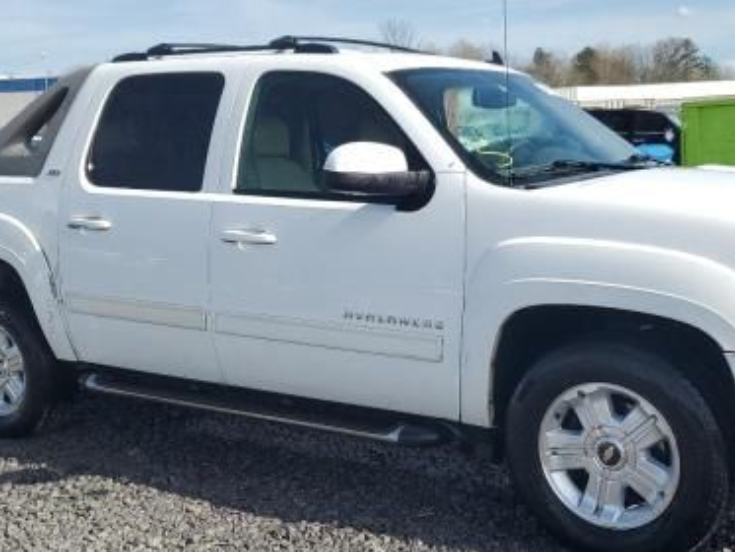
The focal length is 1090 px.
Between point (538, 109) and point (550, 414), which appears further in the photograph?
point (538, 109)

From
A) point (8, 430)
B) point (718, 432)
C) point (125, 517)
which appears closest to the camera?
point (718, 432)

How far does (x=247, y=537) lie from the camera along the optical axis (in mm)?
4371

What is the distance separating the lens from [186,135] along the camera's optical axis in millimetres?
5017

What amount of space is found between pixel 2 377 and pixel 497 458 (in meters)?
2.85

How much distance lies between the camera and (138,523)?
15.1 ft

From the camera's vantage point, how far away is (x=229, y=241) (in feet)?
15.4

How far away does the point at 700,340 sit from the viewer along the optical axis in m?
3.77

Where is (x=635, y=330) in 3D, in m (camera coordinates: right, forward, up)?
(0.99, 3.95, -0.20)

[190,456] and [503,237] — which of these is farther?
[190,456]

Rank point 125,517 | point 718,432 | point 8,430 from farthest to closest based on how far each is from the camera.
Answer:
1. point 8,430
2. point 125,517
3. point 718,432

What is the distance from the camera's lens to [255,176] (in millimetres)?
4750

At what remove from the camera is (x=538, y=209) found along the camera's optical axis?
3.94 metres

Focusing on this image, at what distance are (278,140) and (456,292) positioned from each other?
3.89ft

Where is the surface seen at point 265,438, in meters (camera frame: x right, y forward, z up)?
(-0.53, 5.67, -0.85)

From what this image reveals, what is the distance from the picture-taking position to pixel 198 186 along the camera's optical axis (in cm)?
488

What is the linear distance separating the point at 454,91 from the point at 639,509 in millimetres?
1920

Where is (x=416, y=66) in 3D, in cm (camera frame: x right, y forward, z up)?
(21, 472, 90)

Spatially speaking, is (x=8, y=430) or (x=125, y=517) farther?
(x=8, y=430)

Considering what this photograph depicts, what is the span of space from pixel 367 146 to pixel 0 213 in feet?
7.80

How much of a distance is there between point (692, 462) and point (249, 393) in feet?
6.74

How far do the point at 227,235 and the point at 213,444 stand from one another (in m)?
1.41

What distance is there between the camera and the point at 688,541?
374 centimetres
